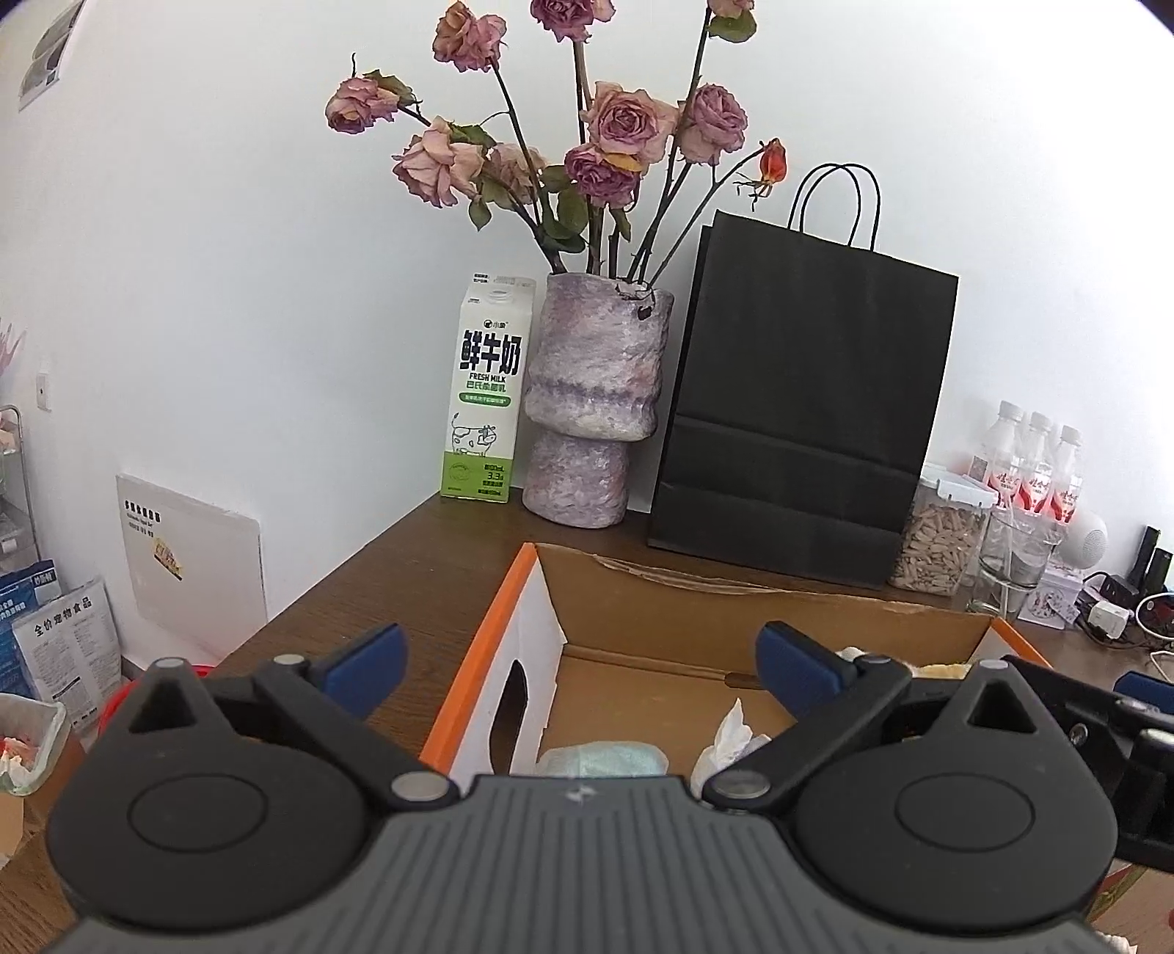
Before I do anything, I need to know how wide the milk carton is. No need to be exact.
That'd be about 7 cm.
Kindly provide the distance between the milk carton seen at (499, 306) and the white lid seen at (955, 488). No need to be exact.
Straight line: 50 cm.
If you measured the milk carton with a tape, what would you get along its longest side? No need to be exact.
It measures roughly 23 cm.
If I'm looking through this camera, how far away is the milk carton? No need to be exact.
Its depth is about 52 cm.
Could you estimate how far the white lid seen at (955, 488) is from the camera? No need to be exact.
Somewhere near 46 cm.
